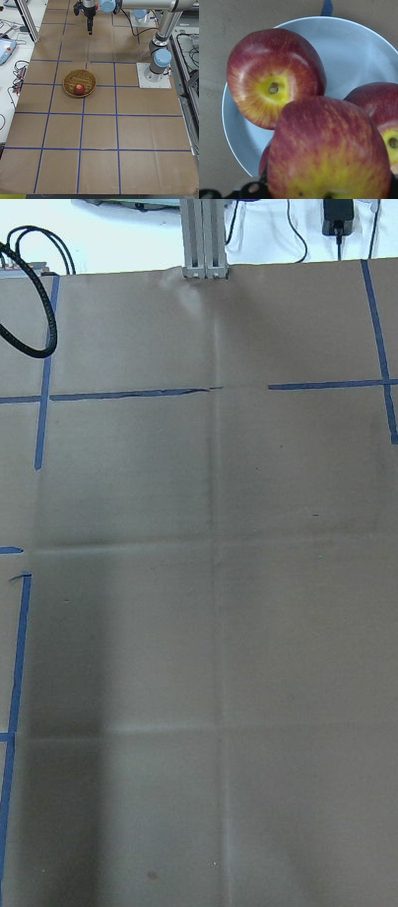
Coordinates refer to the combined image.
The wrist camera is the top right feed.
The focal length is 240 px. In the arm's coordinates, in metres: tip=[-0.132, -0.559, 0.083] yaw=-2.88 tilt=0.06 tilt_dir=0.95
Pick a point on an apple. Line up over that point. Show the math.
Apple: pixel (325, 158)
Where the gripper would land: (322, 122)
Offset right in the picture: about -0.001 m
Offset up in the picture: about 0.032 m, after correcting for the viewing angle (in raw pixels, the point is below the landing spot)
Picture right, in the arm's axes = (cos(yaw), sin(yaw)) = (cos(-2.88), sin(-2.88)) = (-0.966, -0.259)
Picture up, in the arm's axes = (-sin(yaw), cos(yaw)) = (0.259, -0.966)
Move = offset right * picture right + offset up * picture up = -0.001 * (-0.966, -0.259) + 0.032 * (0.259, -0.966) = (0.009, -0.031) m
Target = tip + move = (-0.132, -0.559) + (0.009, -0.031) = (-0.123, -0.590) m
Length of the move = sqrt(0.009^2 + (-0.031)^2) = 0.032 m
Lined up to begin with (within 0.02 m)? 0.032 >= 0.02, so no
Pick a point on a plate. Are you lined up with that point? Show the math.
Plate: pixel (361, 60)
Where the gripper would land: (322, 122)
Offset right in the picture: about 0.038 m
Offset up in the picture: about 0.064 m
Picture right, in the arm's axes = (cos(yaw), sin(yaw)) = (cos(-2.88), sin(-2.88)) = (-0.966, -0.259)
Picture up, in the arm's axes = (-sin(yaw), cos(yaw)) = (0.259, -0.966)
Move = offset right * picture right + offset up * picture up = 0.038 * (-0.966, -0.259) + 0.064 * (0.259, -0.966) = (-0.020, -0.072) m
Target = tip + move = (-0.132, -0.559) + (-0.020, -0.072) = (-0.152, -0.631) m
Length of the move = sqrt((-0.020)^2 + (-0.072)^2) = 0.075 m
Lined up (within 0.02 m)? 0.075 >= 0.02, so no
